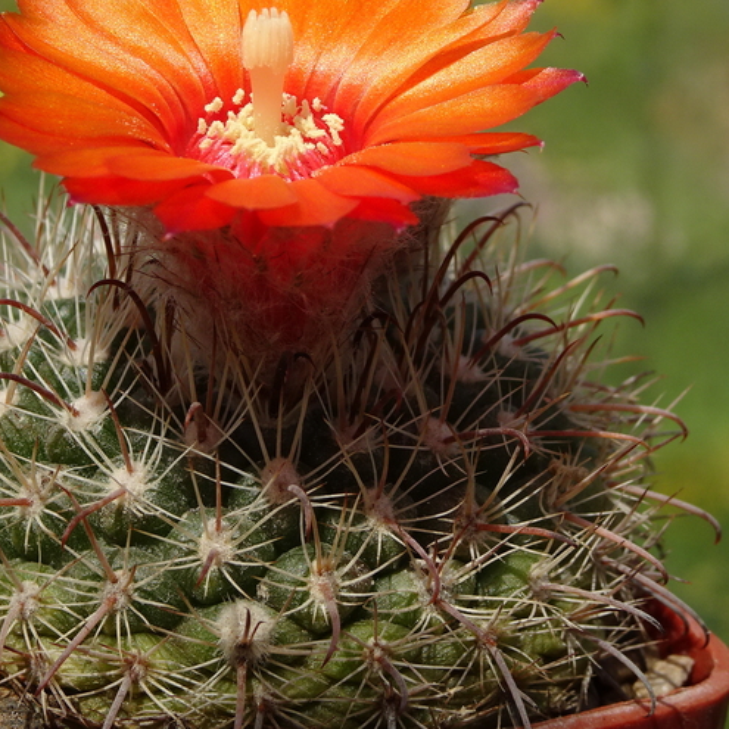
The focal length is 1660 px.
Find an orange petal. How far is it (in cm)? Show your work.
Location: (476, 108)
Opposite edges: (367, 142), (580, 77)
Size in pixels = sqrt((580 - 367)^2 + (142 - 77)^2) = 223 px
Actual size ≈ 1.7 cm
Distance = focal length * actual size / size in pixels = 1660 * 1.7 / 223 = 12.7 cm
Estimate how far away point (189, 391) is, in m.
0.134
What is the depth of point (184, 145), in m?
0.139
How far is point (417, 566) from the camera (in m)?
0.129
